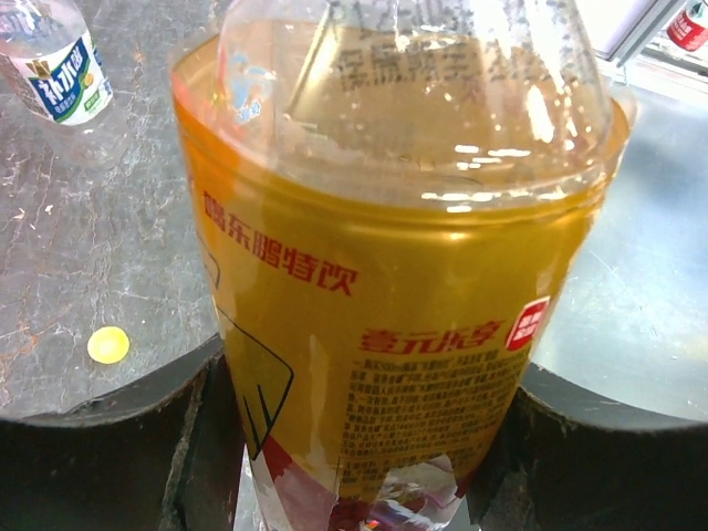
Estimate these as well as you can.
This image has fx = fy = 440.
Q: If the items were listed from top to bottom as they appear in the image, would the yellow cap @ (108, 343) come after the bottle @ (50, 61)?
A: Yes.
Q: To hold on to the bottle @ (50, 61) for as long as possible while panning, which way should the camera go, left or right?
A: Left.
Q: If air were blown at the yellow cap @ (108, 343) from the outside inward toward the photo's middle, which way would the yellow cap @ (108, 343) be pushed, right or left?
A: Right.
